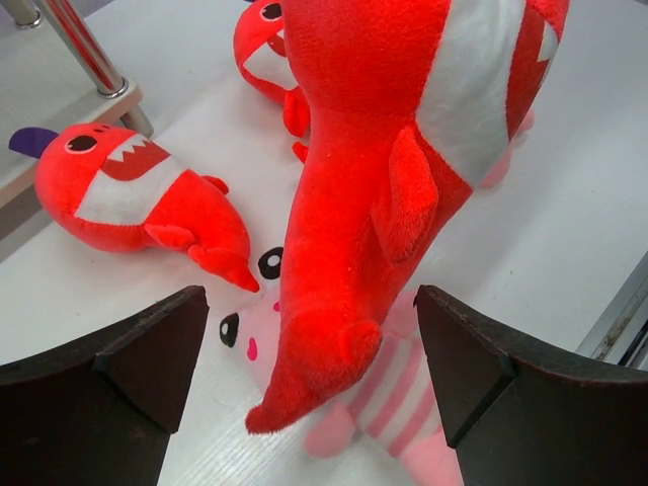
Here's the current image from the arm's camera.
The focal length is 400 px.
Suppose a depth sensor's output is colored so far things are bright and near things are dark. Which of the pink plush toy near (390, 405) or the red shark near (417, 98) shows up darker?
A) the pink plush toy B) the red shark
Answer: B
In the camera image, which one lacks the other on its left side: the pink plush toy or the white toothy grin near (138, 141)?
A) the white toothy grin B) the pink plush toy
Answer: A
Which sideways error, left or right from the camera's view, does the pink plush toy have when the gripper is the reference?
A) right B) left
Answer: A
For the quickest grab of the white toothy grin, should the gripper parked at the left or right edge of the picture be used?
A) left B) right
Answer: A
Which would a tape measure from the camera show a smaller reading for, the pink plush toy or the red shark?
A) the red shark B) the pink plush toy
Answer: A
